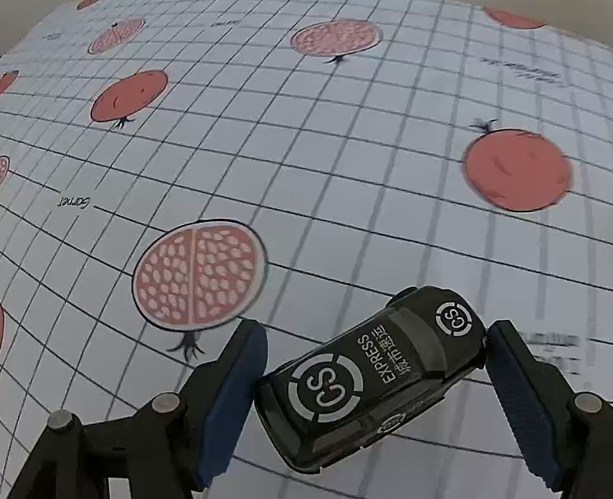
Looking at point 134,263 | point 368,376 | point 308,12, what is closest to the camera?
point 368,376

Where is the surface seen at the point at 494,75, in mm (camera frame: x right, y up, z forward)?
(133, 126, 237)

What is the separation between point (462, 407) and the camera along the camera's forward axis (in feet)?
0.457

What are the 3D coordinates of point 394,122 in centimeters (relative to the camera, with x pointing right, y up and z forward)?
(5.2, 7.7, 22.1)

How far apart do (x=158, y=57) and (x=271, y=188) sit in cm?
20.2

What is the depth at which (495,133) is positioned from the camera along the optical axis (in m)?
0.209

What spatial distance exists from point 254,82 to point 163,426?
24.2 centimetres

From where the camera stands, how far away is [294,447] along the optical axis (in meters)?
0.089

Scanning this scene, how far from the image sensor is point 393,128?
8.61 inches

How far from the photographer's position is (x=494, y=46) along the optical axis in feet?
0.844

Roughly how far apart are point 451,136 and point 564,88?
12.1 cm

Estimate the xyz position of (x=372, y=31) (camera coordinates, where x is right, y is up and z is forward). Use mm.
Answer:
(48, 178, 279)

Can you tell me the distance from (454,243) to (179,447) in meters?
0.150

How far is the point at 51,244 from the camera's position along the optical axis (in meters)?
0.210

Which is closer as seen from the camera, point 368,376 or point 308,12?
point 368,376

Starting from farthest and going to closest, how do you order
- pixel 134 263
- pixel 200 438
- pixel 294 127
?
pixel 294 127
pixel 134 263
pixel 200 438

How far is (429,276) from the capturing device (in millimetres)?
170

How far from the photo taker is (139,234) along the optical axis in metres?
0.204

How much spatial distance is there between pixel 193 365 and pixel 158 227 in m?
0.080

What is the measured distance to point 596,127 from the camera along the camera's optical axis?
8.05 inches

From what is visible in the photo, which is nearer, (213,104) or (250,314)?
(250,314)

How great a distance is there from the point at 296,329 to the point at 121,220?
124mm

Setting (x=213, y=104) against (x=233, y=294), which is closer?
(x=233, y=294)
